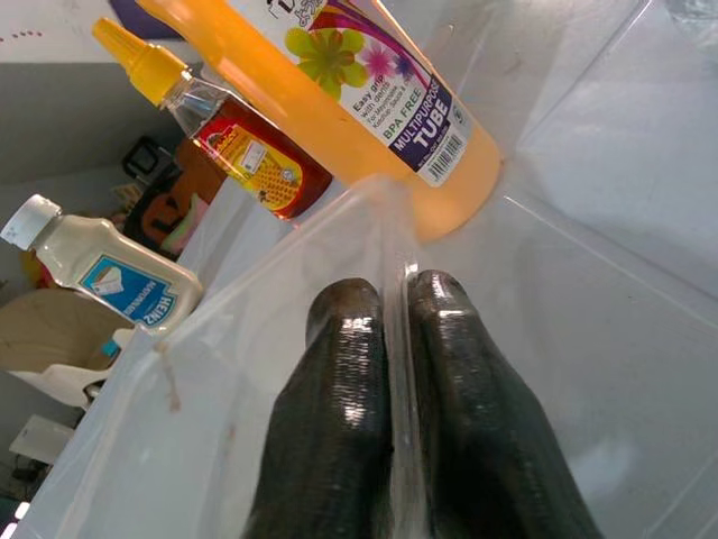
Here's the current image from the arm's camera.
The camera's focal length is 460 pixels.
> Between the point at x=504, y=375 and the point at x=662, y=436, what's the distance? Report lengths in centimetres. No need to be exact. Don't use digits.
six centimetres
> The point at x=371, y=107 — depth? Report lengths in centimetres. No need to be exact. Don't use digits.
sixteen centimetres
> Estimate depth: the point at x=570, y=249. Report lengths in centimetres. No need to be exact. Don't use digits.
fourteen centimetres
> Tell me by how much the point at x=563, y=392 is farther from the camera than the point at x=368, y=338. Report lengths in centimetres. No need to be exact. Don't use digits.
four centimetres
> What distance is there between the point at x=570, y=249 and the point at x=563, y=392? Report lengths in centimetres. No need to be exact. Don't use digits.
four centimetres
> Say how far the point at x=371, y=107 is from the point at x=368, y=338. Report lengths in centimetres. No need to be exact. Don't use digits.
eleven centimetres
